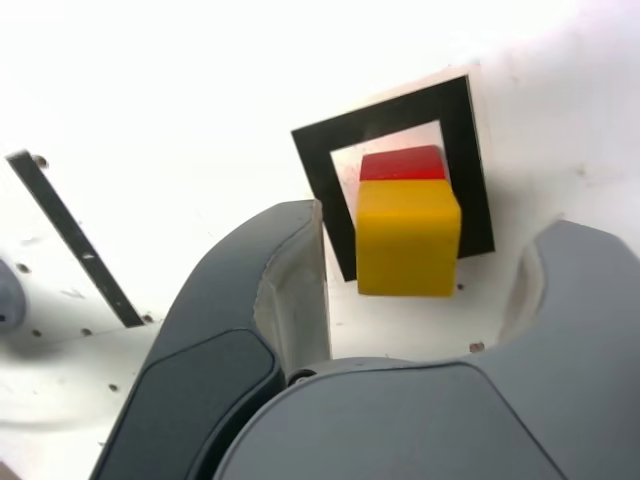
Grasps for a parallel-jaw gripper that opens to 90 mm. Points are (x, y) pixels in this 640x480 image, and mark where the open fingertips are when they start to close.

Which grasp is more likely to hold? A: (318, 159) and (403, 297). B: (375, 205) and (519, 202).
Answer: A

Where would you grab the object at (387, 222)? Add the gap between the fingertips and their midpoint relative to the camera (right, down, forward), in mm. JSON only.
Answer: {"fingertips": [[336, 220], [472, 220]], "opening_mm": 65, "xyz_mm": [42, -10, 189]}

